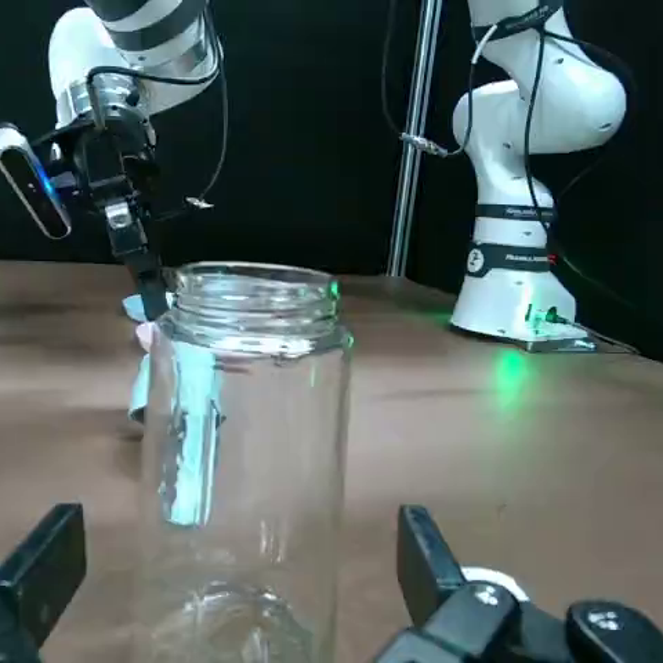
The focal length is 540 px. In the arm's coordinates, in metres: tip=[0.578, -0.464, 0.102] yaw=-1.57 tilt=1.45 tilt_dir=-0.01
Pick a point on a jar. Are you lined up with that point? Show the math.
Jar: pixel (252, 457)
Going straight down, the gripper lands at: (244, 512)
Offset right in the image ~ 0.001 m
Offset up in the image ~ -0.004 m
Image right, in the arm's axes = (cos(yaw), sin(yaw)) = (cos(-1.57), sin(-1.57)) = (0.001, -1.000)
Image up, in the arm's axes = (-sin(yaw), cos(yaw)) = (1.000, 0.001)
Move = offset right * image right + offset up * image up = 0.001 * (0.001, -1.000) + (-0.004) * (1.000, 0.001) = (-0.004, -0.001) m
New position = tip + move = (0.578, -0.464) + (-0.004, -0.001) = (0.574, -0.465) m
Distance to move = sqrt((-0.004)**2 + (-0.001)**2) = 0.004 m
Lined up (within 0.02 m)? 0.004 < 0.02, so yes
